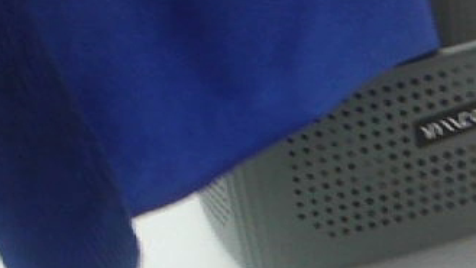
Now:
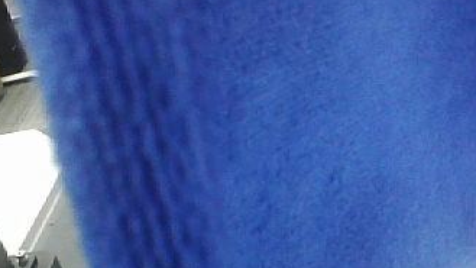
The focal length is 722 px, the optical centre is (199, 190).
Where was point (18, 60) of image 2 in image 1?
out of view
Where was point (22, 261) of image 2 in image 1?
out of view
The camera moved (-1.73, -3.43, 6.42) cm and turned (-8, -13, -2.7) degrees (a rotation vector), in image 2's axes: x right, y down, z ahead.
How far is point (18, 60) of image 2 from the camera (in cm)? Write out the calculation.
Match in image 1: out of view, so can't triangulate
Depth ≈ 354.8 cm
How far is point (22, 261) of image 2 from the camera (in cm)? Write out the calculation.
Match in image 1: out of view, so can't triangulate
Depth ≈ 53.4 cm
